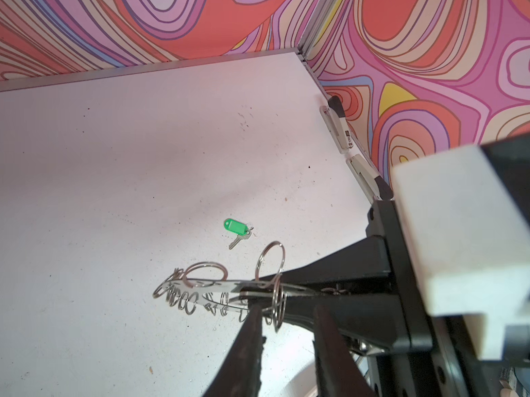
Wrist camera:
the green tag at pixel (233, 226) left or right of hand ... Left
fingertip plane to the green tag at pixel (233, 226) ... 31.5cm
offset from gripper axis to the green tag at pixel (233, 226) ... Left 10.9cm; down 17.9cm
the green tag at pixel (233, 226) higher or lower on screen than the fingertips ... Higher
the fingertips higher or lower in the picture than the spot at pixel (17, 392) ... Higher
